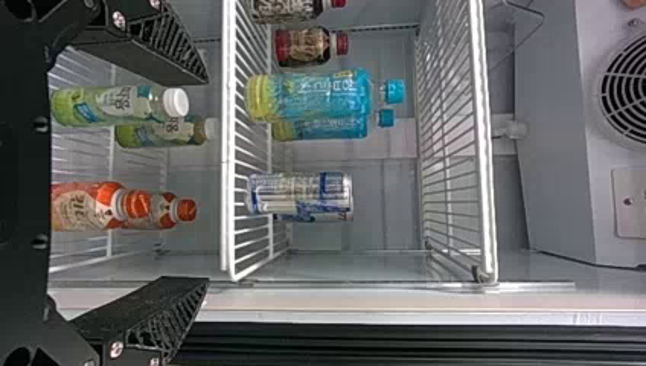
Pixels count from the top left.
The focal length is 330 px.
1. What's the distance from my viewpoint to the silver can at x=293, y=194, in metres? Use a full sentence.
Along the camera's viewing axis, the silver can at x=293, y=194 is 0.414 metres out.
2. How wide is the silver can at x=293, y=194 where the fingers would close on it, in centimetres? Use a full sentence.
The span of the silver can at x=293, y=194 from edge to edge is 6.2 centimetres.
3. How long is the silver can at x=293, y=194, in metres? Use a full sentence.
The span of the silver can at x=293, y=194 along its longest direction is 0.137 metres.
